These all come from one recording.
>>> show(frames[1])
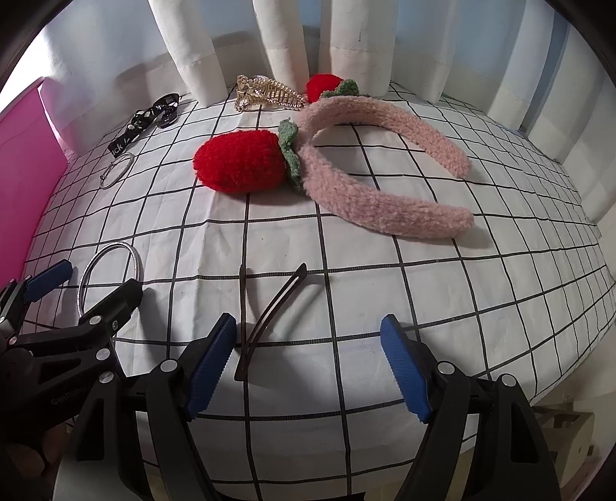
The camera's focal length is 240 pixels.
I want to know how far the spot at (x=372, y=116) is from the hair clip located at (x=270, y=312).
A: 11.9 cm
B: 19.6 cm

B

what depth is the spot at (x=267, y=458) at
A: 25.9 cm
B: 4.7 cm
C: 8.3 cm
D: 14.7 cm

C

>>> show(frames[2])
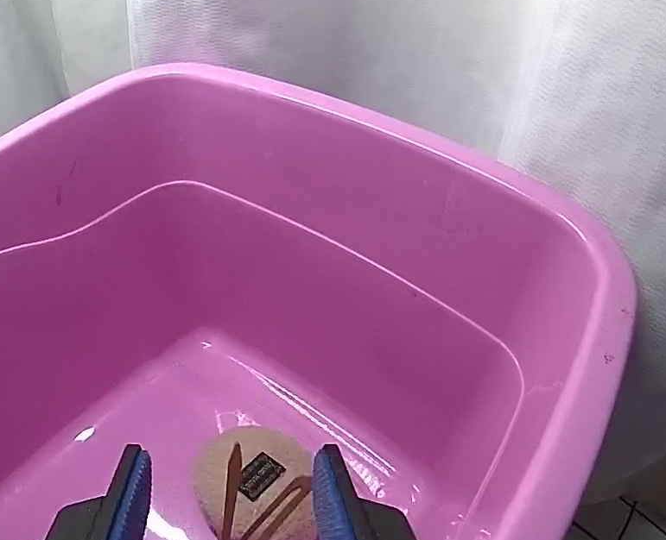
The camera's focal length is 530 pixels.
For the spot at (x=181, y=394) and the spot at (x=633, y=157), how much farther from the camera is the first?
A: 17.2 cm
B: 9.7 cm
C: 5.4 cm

A

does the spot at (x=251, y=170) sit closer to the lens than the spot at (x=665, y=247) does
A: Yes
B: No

B

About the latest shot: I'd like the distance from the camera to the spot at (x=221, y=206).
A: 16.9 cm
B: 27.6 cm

B

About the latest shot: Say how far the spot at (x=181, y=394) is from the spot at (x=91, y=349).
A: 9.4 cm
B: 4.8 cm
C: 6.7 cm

C

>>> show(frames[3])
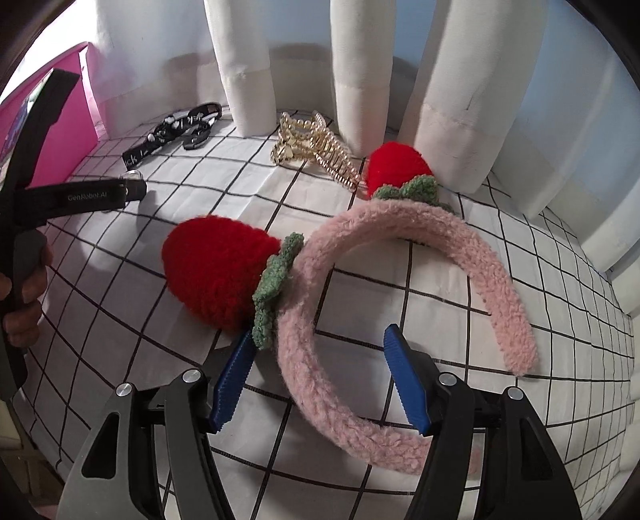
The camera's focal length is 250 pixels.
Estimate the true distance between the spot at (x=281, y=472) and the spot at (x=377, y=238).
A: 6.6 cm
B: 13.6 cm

B

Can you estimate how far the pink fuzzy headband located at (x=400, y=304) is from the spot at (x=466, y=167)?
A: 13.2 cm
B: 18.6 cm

A

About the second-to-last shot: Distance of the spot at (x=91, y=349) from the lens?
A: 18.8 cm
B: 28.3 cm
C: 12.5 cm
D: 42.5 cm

B

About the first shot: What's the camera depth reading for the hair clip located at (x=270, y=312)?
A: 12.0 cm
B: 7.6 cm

A

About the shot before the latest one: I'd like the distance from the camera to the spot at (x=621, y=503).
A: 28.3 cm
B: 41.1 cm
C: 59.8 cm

A

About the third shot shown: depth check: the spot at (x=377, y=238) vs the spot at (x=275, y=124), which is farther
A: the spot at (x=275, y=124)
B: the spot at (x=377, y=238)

A

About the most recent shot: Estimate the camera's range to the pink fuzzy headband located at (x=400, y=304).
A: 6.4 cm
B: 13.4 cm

B

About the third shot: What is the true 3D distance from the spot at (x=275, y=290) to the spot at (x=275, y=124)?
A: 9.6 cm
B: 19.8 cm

B

